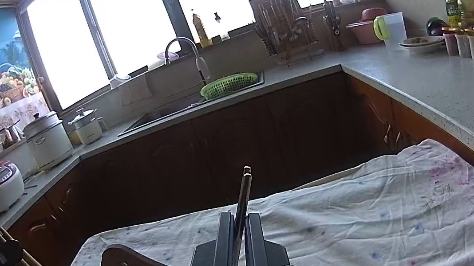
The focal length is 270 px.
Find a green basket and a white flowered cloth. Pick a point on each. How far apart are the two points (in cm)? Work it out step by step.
Green basket: pixel (231, 84), depth ≈ 124.5 cm
White flowered cloth: pixel (413, 224), depth ≈ 28.7 cm
Gap in the image plane ≈ 46.8 cm
Depth gap = 124.5 - 28.7 = 95.8 cm
Distance = sqrt(gap in the image plane^2 + depth gap^2) = sqrt(46.8^2 + 95.8^2) = 106.6 cm
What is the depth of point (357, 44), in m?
1.34
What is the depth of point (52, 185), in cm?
110.8
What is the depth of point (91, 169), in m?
1.38
